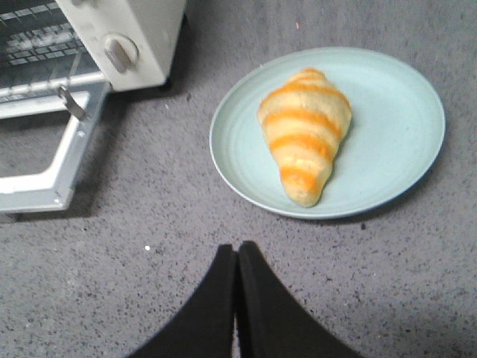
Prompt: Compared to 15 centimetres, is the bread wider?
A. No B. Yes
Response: A

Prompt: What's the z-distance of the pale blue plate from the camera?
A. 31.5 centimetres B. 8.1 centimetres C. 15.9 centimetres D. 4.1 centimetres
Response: A

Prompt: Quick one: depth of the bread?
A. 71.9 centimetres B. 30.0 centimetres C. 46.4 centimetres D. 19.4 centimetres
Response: B

